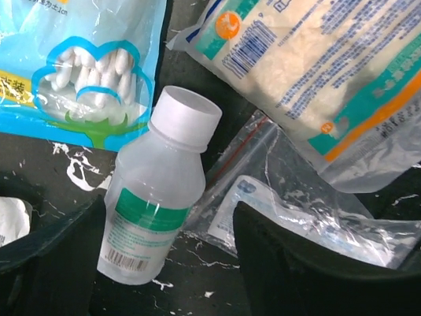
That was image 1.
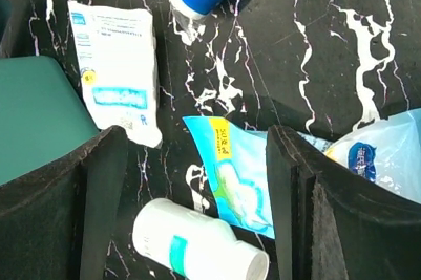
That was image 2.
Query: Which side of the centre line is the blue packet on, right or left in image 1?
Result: Left
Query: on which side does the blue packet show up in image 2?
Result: Right
